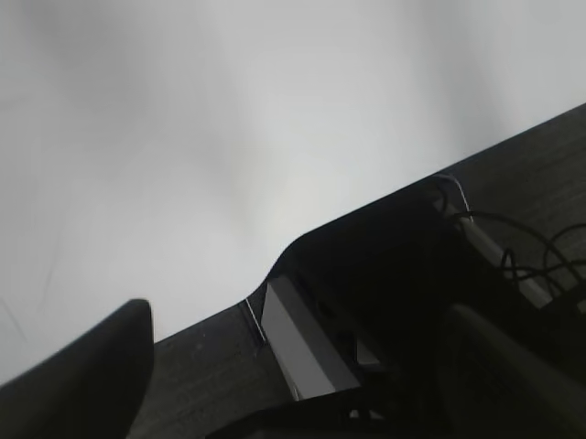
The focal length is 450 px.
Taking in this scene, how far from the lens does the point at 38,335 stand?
0.29 m

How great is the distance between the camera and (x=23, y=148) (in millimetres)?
280

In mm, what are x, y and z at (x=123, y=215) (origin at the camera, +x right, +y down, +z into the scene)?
(-111, 7, 295)

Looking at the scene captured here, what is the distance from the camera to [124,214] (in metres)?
0.29

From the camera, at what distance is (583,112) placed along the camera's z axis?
118.5cm

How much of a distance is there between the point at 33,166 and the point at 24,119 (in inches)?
1.15

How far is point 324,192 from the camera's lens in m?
0.32

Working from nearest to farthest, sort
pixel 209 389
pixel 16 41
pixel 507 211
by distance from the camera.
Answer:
pixel 16 41, pixel 209 389, pixel 507 211

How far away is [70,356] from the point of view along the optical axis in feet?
0.27

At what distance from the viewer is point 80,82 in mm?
282

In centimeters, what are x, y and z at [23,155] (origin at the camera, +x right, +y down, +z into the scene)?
(-16.7, -3.1, 28.1)

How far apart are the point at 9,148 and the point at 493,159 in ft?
3.65

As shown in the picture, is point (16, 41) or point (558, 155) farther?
point (558, 155)

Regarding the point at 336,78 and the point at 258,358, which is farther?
the point at 258,358

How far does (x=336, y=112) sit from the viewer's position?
0.31 meters

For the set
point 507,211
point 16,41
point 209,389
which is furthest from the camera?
point 507,211

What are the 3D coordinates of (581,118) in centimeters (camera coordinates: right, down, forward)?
(75.4, -22.5, 118.7)

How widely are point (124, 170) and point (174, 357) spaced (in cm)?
77.4

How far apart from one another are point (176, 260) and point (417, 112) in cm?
19.8

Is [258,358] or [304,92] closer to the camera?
[304,92]

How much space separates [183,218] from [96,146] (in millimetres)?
70

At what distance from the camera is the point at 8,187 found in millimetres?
281

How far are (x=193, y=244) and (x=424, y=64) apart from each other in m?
0.20
